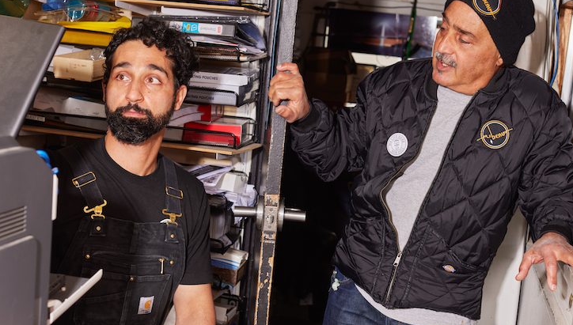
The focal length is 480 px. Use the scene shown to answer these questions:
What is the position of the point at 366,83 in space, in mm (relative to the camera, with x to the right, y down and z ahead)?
(263, -262, 1596)

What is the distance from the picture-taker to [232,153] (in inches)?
79.3

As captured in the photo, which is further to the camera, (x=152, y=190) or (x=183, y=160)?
(x=183, y=160)

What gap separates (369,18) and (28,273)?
14.7 feet

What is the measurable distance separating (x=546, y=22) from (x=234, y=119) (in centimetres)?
140

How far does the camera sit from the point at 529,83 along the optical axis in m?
1.46

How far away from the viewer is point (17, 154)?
0.56 meters

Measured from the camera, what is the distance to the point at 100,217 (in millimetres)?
1470

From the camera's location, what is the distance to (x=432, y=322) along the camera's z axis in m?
1.46

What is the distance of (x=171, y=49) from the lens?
1736 millimetres

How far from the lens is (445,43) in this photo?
142cm

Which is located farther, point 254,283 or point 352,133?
point 254,283

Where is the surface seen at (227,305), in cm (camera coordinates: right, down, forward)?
(-28, 68, 233)

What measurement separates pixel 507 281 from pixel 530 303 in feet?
0.69

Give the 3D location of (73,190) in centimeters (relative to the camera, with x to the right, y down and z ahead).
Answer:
(-63, 8, 146)

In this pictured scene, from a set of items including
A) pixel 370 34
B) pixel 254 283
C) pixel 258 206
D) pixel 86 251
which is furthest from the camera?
pixel 370 34

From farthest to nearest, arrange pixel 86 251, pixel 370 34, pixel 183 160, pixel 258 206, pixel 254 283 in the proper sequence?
pixel 370 34, pixel 183 160, pixel 254 283, pixel 86 251, pixel 258 206

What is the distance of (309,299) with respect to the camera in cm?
327

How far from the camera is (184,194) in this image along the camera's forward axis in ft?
5.43

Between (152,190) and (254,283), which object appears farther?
(254,283)

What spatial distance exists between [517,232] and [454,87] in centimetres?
101

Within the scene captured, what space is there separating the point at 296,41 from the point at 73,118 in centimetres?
289

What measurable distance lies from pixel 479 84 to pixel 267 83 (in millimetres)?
1073
